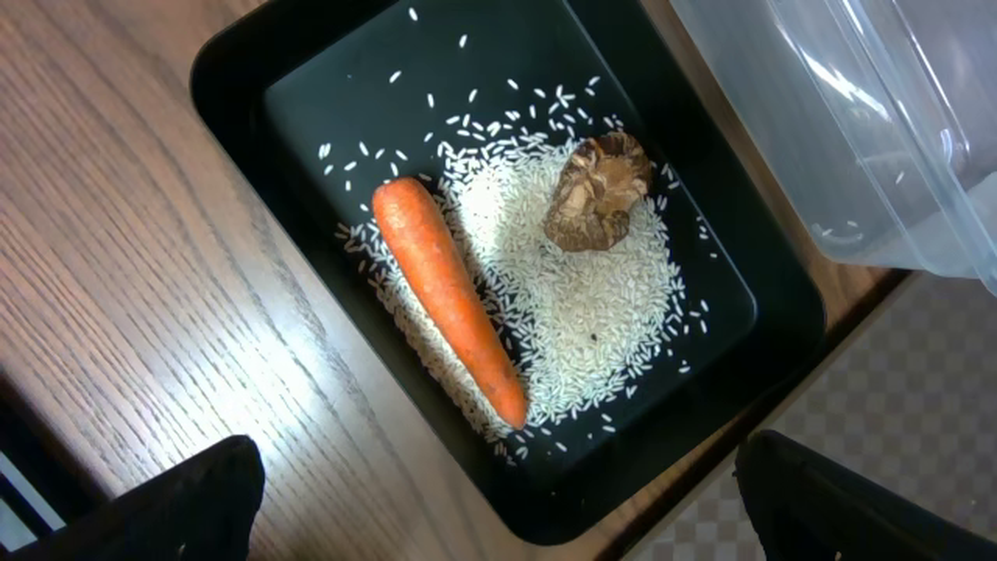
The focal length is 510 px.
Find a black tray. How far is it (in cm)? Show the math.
Pixel: (292, 91)
Endpoints: (352, 319), (680, 75)
Size in the image = sqrt((680 - 352)**2 + (319 - 75)**2) = 409 px
True size ~ 19.5 cm
Depth = focal length * true size / size in the image = 510 * 19.5 / 409 = 24.3 cm
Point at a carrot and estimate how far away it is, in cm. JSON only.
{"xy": [407, 212], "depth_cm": 22.6}
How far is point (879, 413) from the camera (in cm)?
29.5
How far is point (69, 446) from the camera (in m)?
0.246
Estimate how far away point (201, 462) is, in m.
0.079
